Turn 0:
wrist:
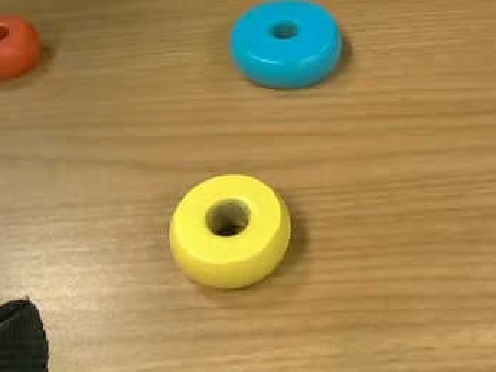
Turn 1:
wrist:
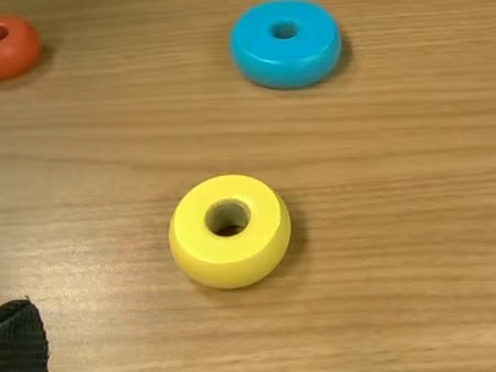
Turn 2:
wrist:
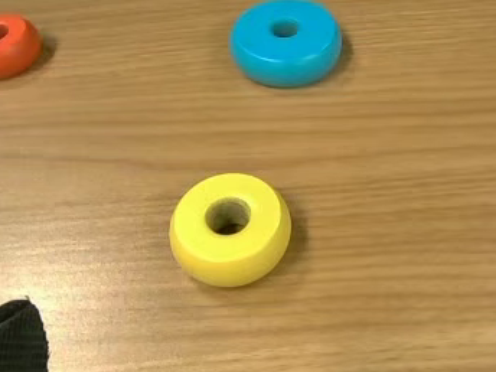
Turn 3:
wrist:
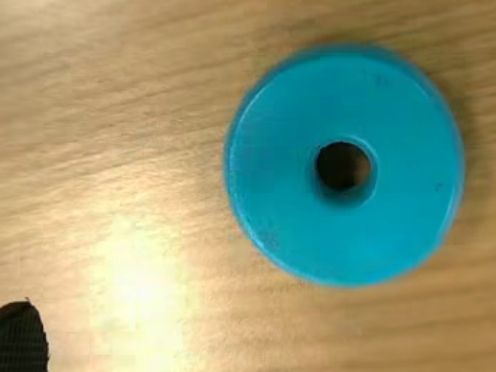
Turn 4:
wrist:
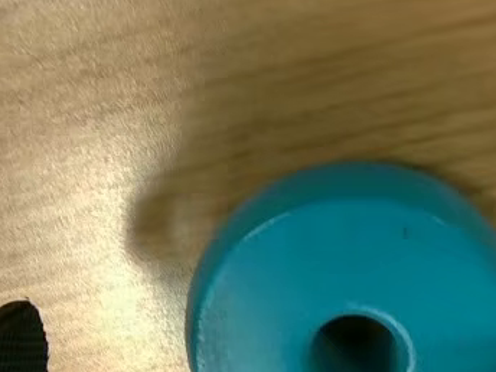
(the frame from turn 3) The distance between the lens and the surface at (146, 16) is 6.3in.
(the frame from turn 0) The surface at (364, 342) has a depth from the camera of 8.4in.
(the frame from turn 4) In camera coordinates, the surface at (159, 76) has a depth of 4.4in.
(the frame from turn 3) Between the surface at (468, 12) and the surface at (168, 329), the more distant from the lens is the surface at (168, 329).
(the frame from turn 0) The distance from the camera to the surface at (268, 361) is 8.4in.
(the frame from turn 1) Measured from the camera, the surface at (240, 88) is 12.1in away.
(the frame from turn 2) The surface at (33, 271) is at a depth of 9.8in.
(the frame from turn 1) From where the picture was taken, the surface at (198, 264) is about 8.7in away.
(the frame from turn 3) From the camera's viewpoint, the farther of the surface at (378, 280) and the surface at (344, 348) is the surface at (344, 348).
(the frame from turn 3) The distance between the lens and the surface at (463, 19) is 5.7in.
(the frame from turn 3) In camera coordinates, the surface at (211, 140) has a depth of 6.5in.
